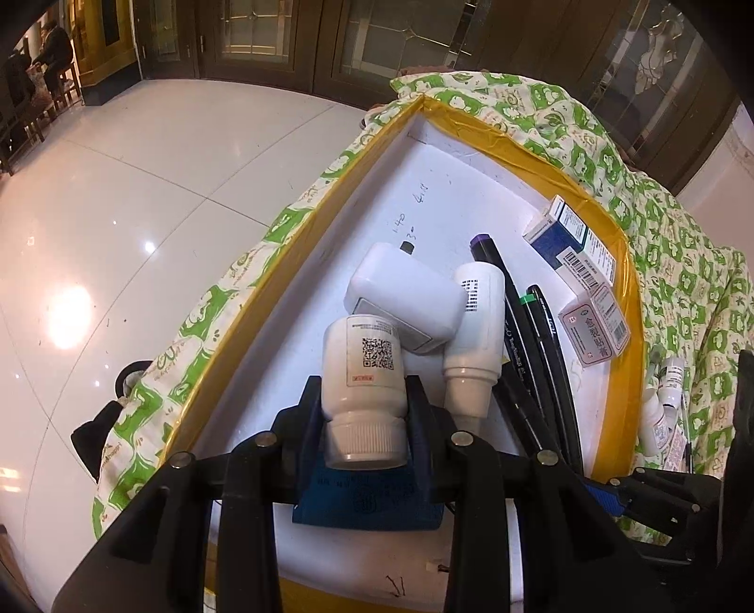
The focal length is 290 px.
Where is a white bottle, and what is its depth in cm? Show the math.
Position in the image: (362, 367)
Endpoints: (321, 392), (405, 392)
Apparent size = 405 − 321 = 84 px
True size ≈ 3.0 cm
Distance from the camera = focal length × true size ÷ apparent size = 290 × 3.0 ÷ 84 = 10.4 cm
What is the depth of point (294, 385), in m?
0.125
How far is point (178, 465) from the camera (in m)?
0.060
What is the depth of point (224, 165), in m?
0.821
